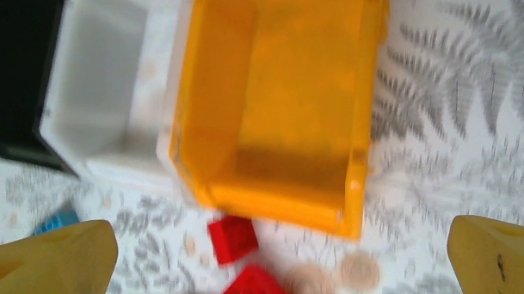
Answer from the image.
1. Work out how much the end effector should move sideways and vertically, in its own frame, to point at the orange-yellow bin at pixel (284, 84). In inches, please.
right: 0.2; down: 1.2
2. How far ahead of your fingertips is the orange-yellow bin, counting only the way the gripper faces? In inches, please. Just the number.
7.4
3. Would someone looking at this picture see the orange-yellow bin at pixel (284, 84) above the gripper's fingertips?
yes
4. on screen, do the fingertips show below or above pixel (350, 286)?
above
